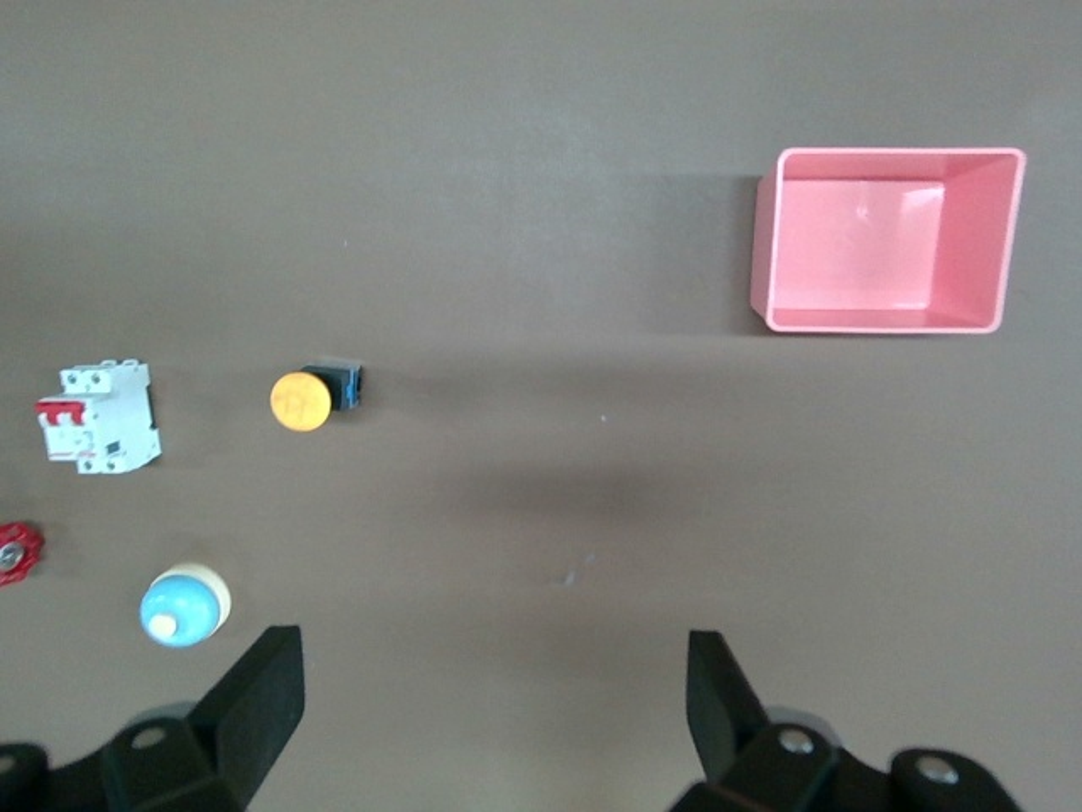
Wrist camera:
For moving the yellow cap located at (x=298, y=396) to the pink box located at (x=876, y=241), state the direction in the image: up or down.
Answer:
up
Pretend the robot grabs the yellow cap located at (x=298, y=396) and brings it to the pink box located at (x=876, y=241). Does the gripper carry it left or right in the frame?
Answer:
right
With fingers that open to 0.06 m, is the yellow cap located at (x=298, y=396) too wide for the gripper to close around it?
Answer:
no
